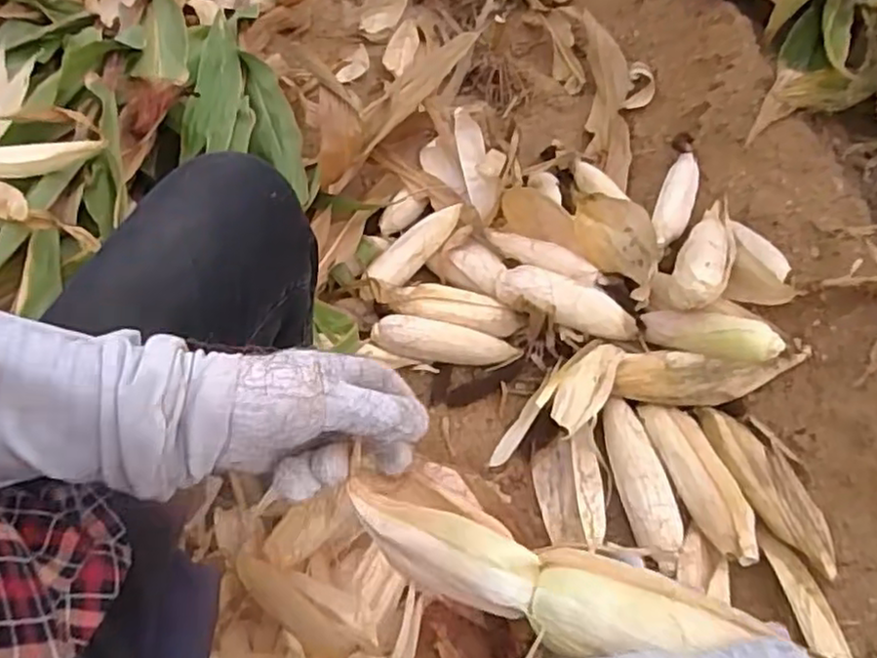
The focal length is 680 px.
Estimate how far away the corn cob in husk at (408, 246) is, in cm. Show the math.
Edges: (371, 289), (462, 205)
Physical size ≈ 19.0 cm
Apparent size = √((462 - 371)² + (289 - 205)²) = 124 px
Distance from the camera = focal length · physical size / apparent size = 680 · 19.0 / 124 = 104.2 cm
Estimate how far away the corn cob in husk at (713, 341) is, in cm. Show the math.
Edges: (642, 323), (786, 347)
Physical size ≈ 19.3 cm
Apparent size = √((786 - 642)² + (347 - 323)²) = 146 px
Distance from the camera = focal length · physical size / apparent size = 680 · 19.3 / 146 = 89.9 cm
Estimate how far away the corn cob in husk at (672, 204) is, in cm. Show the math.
Edges: (692, 151), (661, 247)
Physical size ≈ 16.1 cm
Apparent size = √((692 - 661)² + (247 - 151)²) = 101 px
Distance from the camera = focal length · physical size / apparent size = 680 · 16.1 / 101 = 108.4 cm
